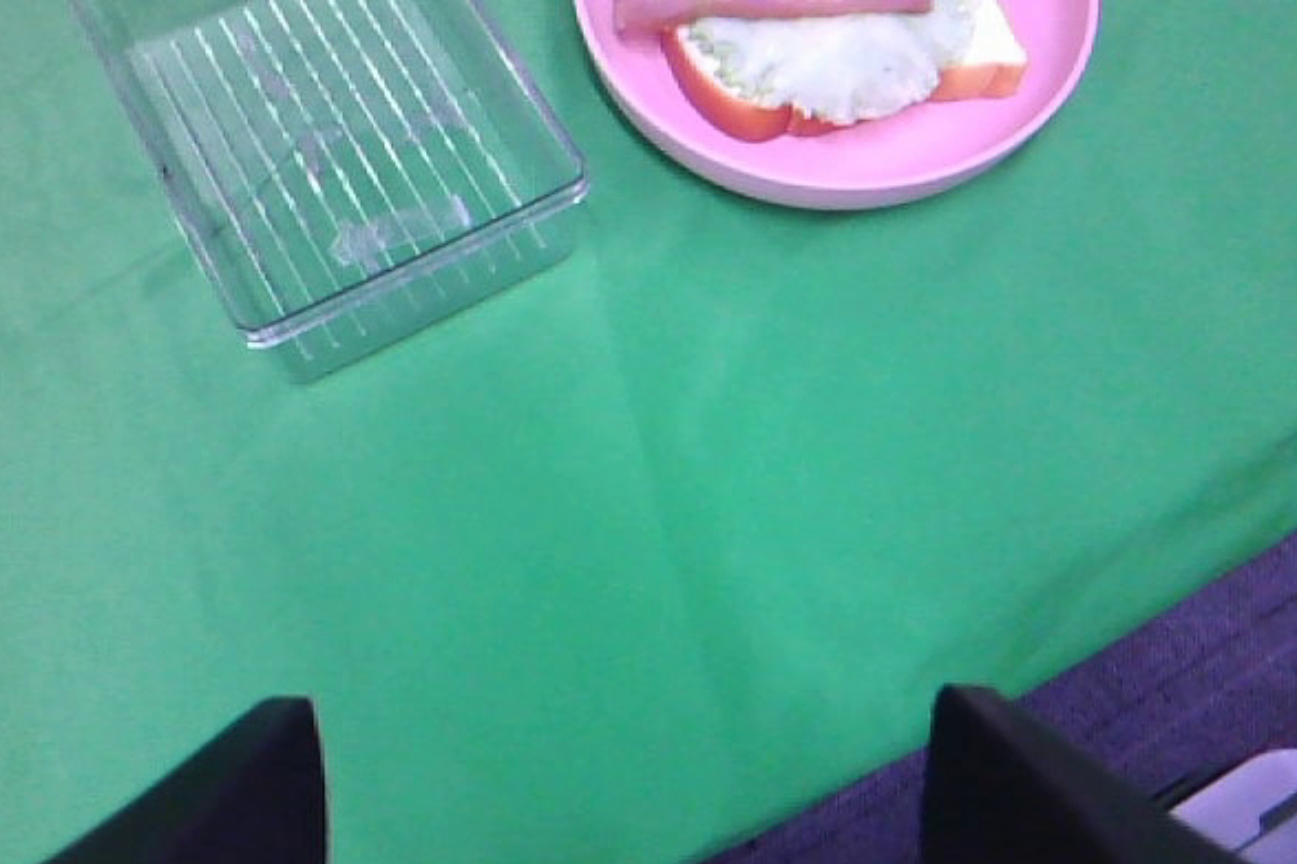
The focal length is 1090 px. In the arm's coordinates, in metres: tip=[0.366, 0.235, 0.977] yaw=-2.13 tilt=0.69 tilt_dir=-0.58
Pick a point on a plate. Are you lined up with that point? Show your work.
Plate: pixel (907, 155)
Where the gripper would land if lowered vertically: (592, 822)
Error right in the image ≈ 0.122 m
Error up in the image ≈ 0.254 m
Image right, in the arm's axes = (cos(yaw), sin(yaw)) = (cos(-2.13), sin(-2.13)) = (-0.531, -0.848)
Image up, in the arm's axes = (-sin(yaw), cos(yaw)) = (0.848, -0.531)
Move = error right × image right + error up × image up = 0.122 × (-0.531, -0.848) + 0.254 × (0.848, -0.531) = (0.151, -0.238) m
Goal = tip + move = (0.366, 0.235) + (0.151, -0.238) = (0.517, -0.003) m
Length of the move = √(0.151² + (-0.238)²) = 0.282 m
Lined up (within 0.02 m)? 0.282 ≥ 0.02, so no
